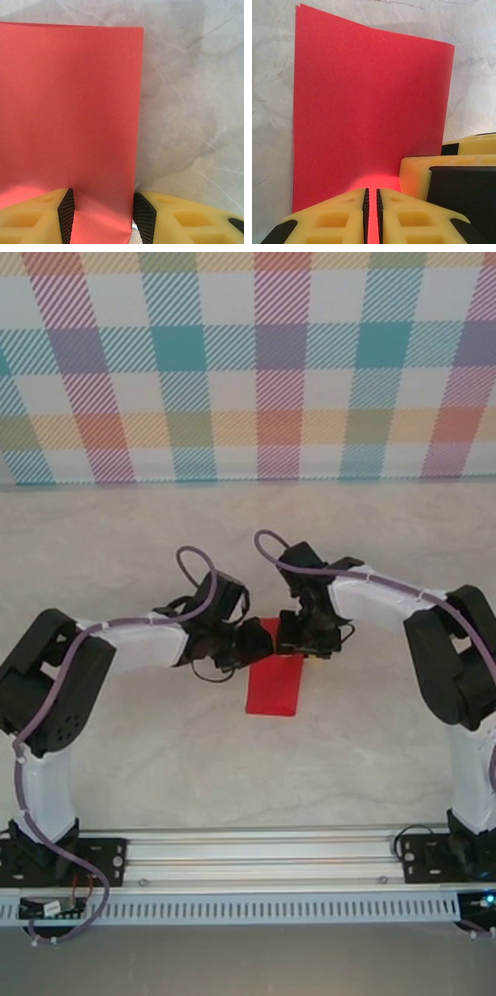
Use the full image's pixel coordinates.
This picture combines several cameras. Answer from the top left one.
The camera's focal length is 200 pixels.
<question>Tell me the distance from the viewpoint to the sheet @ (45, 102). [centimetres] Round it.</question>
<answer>8 cm</answer>
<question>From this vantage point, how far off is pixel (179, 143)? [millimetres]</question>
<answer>77 mm</answer>
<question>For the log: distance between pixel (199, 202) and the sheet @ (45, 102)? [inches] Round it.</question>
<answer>3 in</answer>
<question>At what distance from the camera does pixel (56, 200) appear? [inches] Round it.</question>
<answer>3 in</answer>
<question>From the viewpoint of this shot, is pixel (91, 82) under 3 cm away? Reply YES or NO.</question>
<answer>NO</answer>
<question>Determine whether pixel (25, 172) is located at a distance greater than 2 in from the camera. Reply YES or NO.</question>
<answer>YES</answer>
